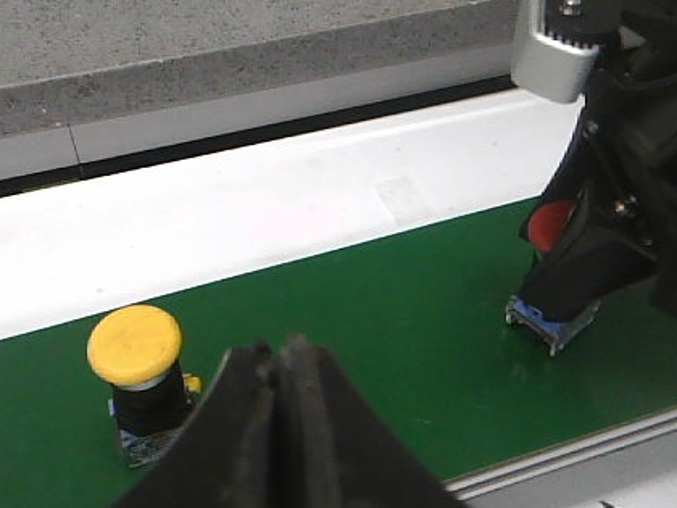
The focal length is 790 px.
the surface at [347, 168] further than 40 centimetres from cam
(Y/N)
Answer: Y
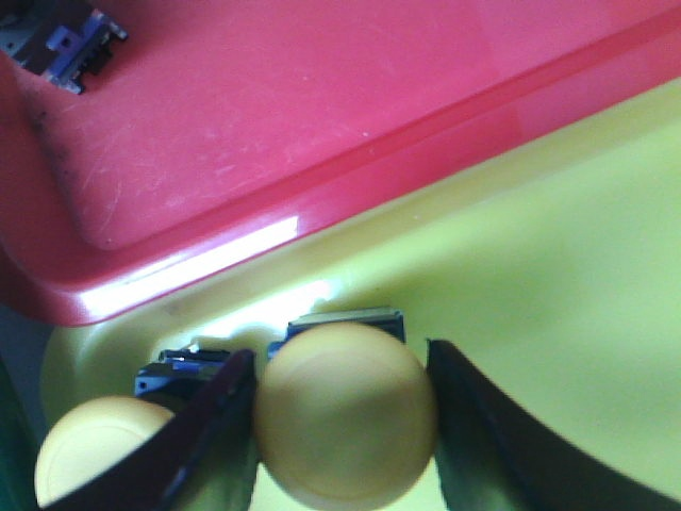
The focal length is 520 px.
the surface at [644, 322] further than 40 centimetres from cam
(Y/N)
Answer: N
